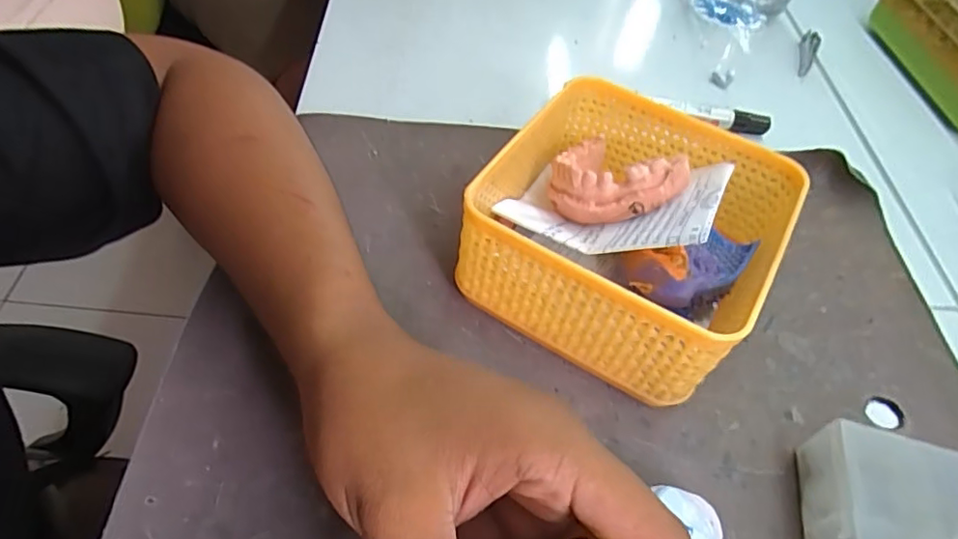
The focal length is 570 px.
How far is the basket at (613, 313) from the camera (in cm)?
28.8
